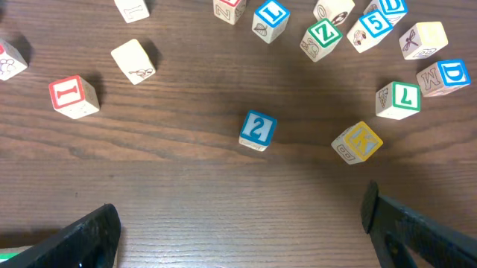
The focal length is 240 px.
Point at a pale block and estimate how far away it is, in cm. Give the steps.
Position in the image: (130, 55)
Edges: (121, 69), (146, 54)
Size in the image = √((146 - 121)² + (69 - 54)²) = 29 px
Actual size ≈ 3.0 cm
Depth = focal length × actual size / size in the image = 240 × 3.0 / 29 = 24.8 cm
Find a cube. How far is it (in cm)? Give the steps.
Position in the image: (358, 142)
Edges: (342, 158), (371, 129)
Size in the image = √((371 - 342)² + (158 - 129)²) = 41 px
Actual size ≈ 4.0 cm
Depth = focal length × actual size / size in the image = 240 × 4.0 / 41 = 23.4 cm
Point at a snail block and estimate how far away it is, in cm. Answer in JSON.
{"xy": [323, 36], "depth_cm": 26.4}
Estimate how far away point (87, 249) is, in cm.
7.4
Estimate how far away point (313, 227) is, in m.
0.245
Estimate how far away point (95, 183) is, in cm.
24.7
